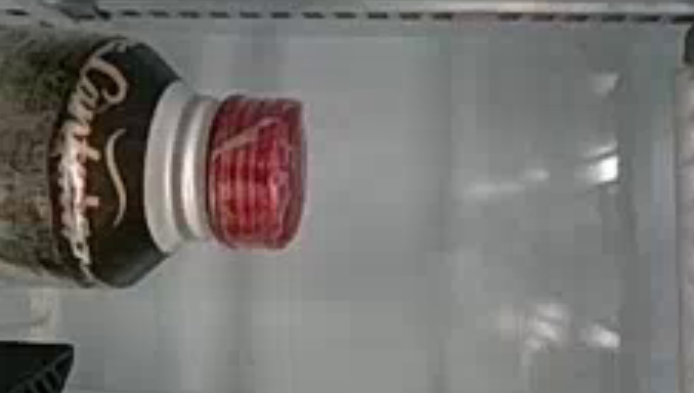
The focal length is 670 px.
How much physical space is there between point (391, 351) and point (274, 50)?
0.15 meters

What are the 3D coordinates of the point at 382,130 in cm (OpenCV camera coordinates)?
(1.6, -3.1, 31.0)

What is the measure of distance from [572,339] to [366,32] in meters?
0.17

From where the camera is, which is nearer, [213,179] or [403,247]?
[213,179]

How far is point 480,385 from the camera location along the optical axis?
305mm

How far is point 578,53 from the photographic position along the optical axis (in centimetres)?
30.0

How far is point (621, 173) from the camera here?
0.986 feet

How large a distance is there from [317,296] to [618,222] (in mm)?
138

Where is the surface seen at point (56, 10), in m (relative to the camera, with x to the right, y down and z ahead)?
(-0.129, -0.082, 0.285)

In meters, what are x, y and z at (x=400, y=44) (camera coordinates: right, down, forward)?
(0.025, -0.071, 0.308)

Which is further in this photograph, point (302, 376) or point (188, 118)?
point (302, 376)

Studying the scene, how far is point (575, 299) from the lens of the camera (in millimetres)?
302

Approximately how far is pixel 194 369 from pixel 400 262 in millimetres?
108

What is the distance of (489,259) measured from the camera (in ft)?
1.00

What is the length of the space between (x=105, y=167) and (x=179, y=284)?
18.0 centimetres

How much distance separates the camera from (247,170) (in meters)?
0.15

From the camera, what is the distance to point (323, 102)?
1.022 feet

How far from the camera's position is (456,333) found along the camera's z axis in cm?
30.7

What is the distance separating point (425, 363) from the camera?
0.31 m

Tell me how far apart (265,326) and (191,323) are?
0.114 ft

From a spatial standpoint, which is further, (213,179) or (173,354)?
(173,354)
